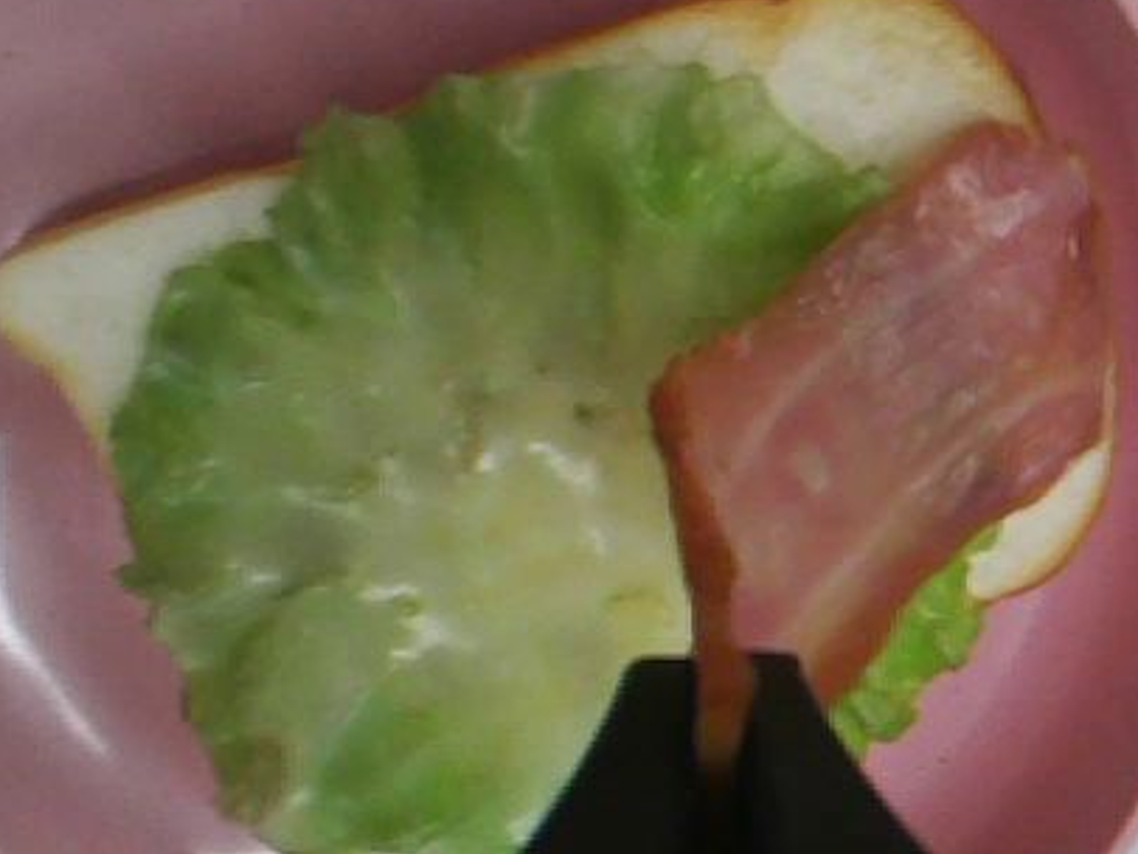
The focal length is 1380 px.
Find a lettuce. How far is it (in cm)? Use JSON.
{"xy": [406, 571], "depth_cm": 17.6}
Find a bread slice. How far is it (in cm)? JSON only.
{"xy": [861, 51], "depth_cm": 18.5}
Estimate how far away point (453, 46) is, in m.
0.189
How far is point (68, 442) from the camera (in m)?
0.186
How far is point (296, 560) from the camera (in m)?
0.172
